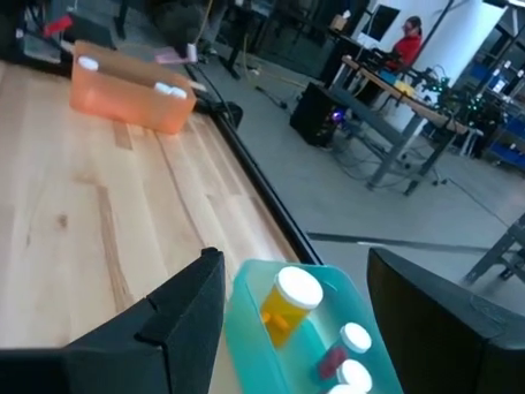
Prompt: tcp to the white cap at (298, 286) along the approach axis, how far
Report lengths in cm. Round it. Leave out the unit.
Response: 19

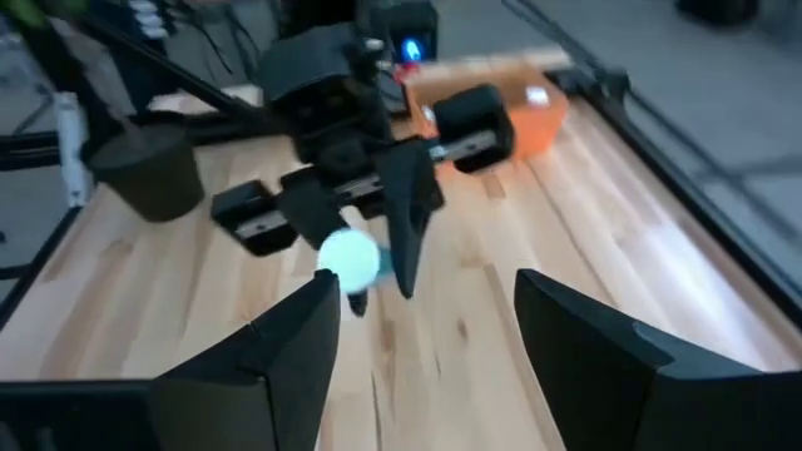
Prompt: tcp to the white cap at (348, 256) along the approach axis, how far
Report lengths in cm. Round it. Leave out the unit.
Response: 6

